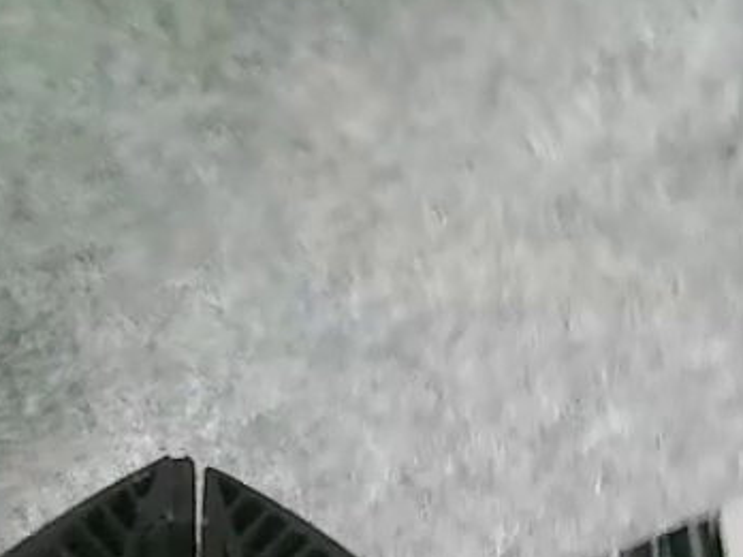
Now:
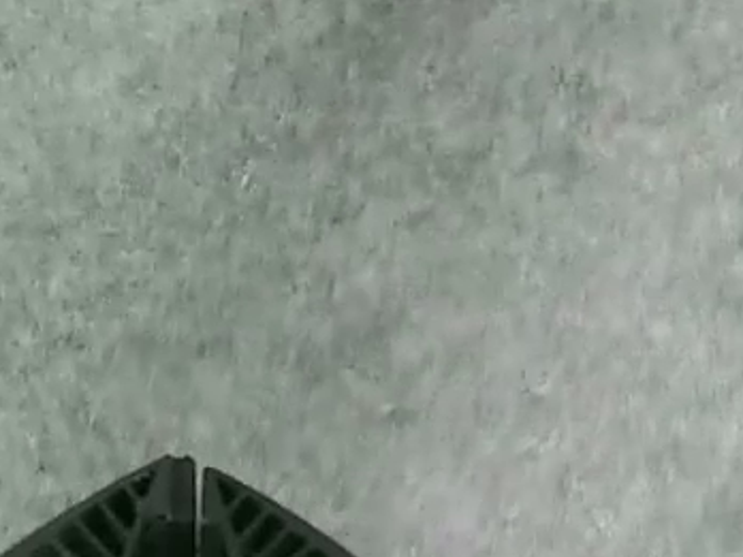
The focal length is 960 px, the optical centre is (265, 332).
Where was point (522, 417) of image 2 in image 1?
out of view
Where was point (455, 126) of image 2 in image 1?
out of view
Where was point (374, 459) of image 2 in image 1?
[260, 28]
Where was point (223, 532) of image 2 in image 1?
on the gripper
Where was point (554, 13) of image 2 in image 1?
out of view
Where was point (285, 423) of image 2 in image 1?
out of view
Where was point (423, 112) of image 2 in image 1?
out of view
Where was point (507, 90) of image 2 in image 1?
out of view
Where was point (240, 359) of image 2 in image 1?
out of view
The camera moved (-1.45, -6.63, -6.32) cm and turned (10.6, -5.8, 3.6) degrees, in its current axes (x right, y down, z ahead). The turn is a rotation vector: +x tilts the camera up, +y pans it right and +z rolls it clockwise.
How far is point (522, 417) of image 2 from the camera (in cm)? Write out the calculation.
Same point in image 1: out of view, so can't triangulate
Depth ≈ 29.3 cm
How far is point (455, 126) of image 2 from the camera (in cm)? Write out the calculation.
Same point in image 1: out of view, so can't triangulate
Depth ≈ 28.5 cm
